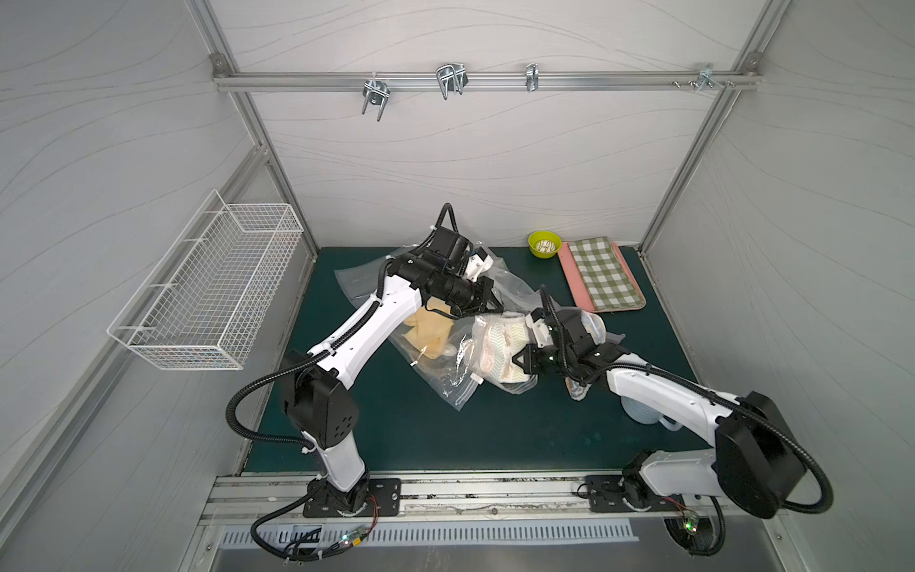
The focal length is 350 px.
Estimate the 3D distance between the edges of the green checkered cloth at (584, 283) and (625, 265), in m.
0.17
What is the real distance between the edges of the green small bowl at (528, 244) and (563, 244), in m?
0.12
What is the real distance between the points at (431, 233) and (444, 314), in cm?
15.3
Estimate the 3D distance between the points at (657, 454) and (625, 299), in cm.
53.3
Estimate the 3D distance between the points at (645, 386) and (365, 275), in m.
0.89
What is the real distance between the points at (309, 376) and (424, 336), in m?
0.48
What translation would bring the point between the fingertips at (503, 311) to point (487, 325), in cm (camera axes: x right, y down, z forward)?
-3.7, 2.5, -4.0
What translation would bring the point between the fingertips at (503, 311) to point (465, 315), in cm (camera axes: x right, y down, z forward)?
-8.2, 0.4, -4.2
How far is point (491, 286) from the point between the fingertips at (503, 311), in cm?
9.6
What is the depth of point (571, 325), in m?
0.67
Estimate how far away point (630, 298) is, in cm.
109.7
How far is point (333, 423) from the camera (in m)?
0.45
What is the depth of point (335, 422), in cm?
45.6
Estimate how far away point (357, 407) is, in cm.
49.4
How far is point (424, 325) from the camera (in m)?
0.99
